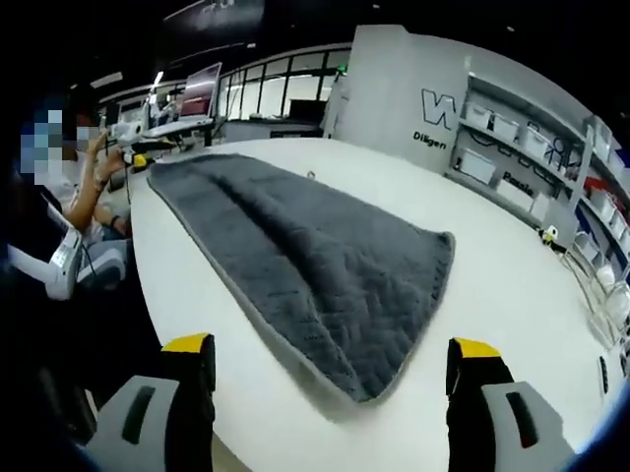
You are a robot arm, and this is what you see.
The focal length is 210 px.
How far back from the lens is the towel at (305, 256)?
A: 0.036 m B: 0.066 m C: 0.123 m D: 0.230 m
D
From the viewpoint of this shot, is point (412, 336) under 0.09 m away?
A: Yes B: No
B
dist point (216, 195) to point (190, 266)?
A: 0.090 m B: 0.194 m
B
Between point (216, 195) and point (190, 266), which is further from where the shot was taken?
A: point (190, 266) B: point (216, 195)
B
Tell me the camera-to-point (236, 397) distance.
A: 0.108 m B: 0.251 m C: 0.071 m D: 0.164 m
A
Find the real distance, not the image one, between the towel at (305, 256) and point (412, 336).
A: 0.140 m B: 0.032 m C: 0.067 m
A
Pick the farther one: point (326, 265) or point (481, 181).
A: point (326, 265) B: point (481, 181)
B
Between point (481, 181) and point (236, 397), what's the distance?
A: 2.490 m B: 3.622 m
A
